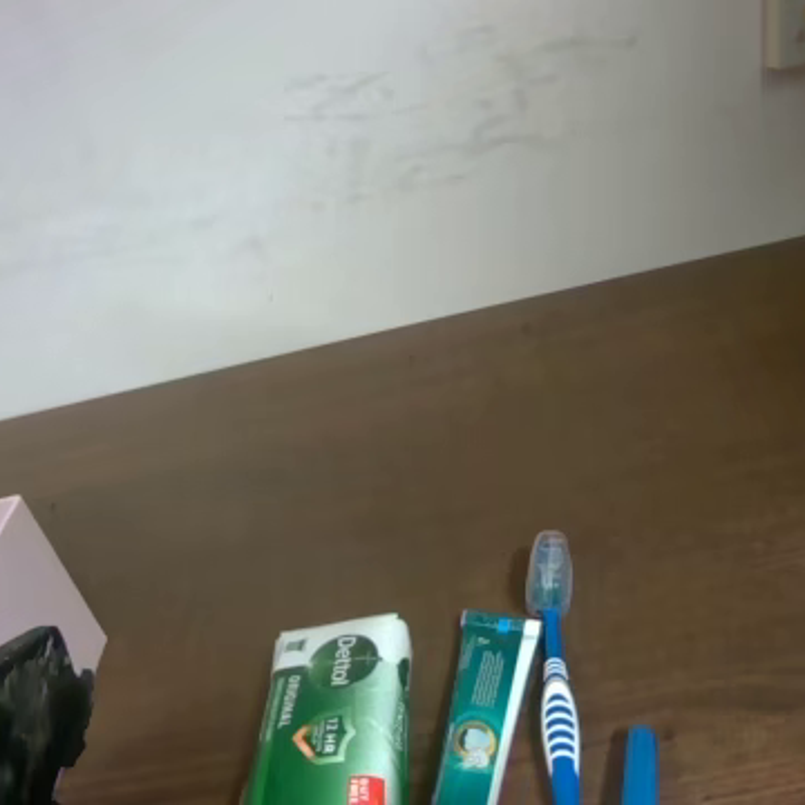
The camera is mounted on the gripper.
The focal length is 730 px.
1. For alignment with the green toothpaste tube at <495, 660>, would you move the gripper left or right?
I'd say right.
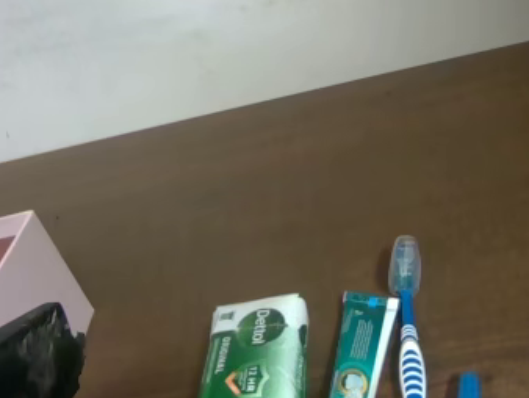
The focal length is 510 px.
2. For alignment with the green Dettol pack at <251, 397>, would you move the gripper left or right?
I'd say left.
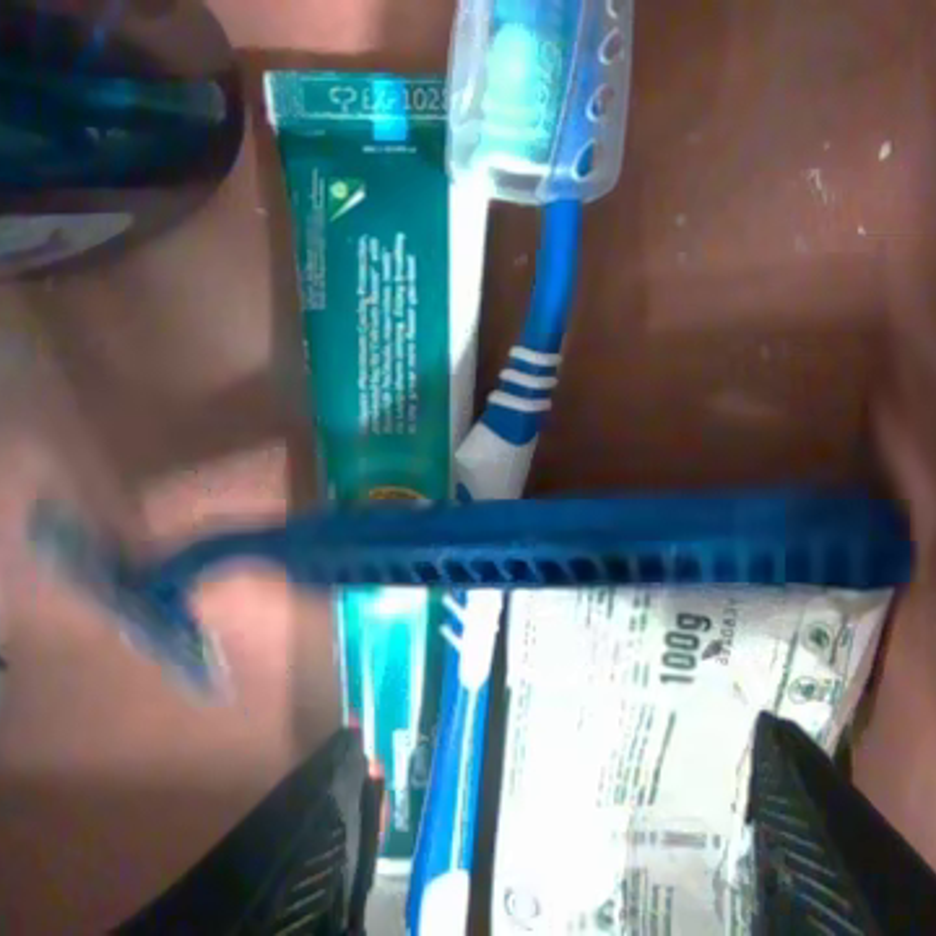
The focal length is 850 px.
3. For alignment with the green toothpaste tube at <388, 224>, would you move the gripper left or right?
I'd say left.
